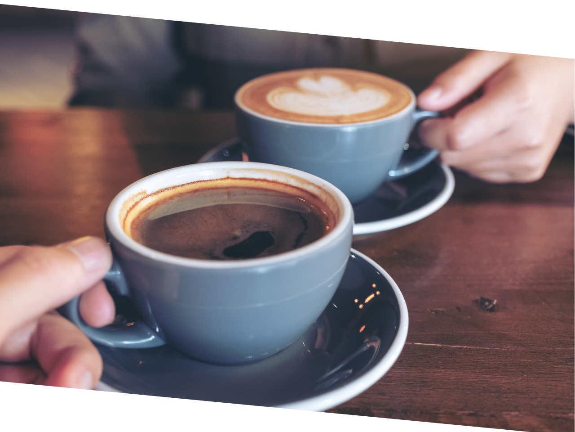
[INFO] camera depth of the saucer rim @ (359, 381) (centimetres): 24.4
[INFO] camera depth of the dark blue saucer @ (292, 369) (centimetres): 27.2
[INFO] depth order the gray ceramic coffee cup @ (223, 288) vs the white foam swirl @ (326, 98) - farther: white foam swirl
